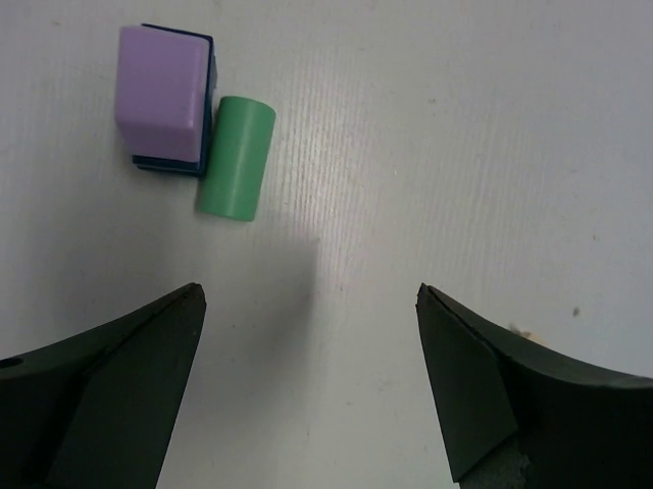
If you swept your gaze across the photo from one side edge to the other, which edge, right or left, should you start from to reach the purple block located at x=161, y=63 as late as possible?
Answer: Right.
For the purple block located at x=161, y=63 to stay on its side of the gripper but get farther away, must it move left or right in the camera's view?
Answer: Left.
